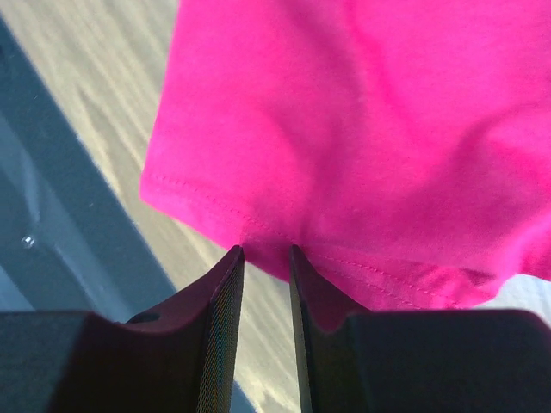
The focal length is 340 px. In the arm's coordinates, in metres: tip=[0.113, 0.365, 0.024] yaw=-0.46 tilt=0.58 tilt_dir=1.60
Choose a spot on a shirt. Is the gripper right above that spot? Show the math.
Shirt: at (362, 113)
Where the gripper would land: (268, 247)
Gap right in the image ≈ 0.037 m
Gap up in the image ≈ 0.058 m
Image right, in the arm's axes = (cos(yaw), sin(yaw)) = (cos(-0.46), sin(-0.46)) = (0.896, -0.444)
Image up, in the arm's axes = (-sin(yaw), cos(yaw)) = (0.444, 0.896)
Move = gap right × image right + gap up × image up = 0.037 × (0.896, -0.444) + 0.058 × (0.444, 0.896) = (0.059, 0.036) m
Target = tip + move = (0.113, 0.365) + (0.059, 0.036) = (0.172, 0.401) m
Length of the move = √(0.059² + 0.036²) = 0.069 m
Lined up (within 0.02 m)? 0.069 ≥ 0.02, so no
